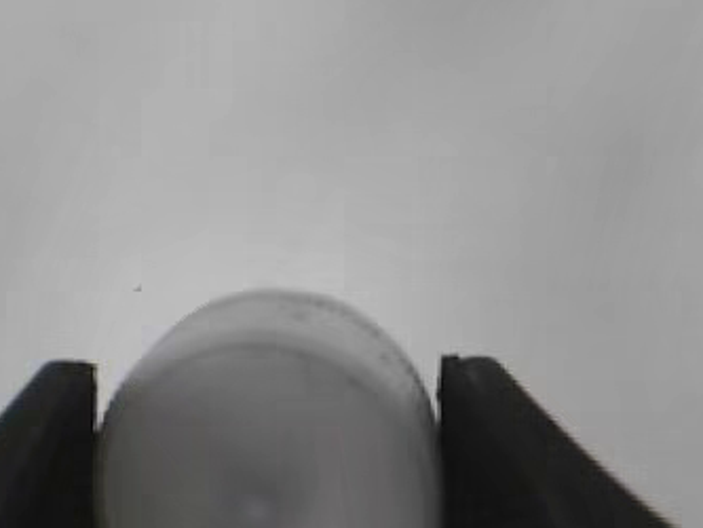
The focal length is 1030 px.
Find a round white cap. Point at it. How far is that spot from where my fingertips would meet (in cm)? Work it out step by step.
Where the fingertips would meet: at (271, 436), depth ≈ 12.1 cm
Round white cap: at (267, 476), depth ≈ 10.4 cm
Forward = object depth - fingertip depth = 10.4 - 12.1 = -1.7 cm
Right of the fingertips ≈ 0.0 cm
Down from the fingertips ≈ 0.0 cm
Straight-line distance = √(forward² + right² + down²) = √((-1.7)² + 0.0² + 0.0²) = 1.7 cm
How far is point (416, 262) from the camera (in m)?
0.325
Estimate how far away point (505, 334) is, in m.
0.325
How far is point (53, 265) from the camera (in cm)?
33.2
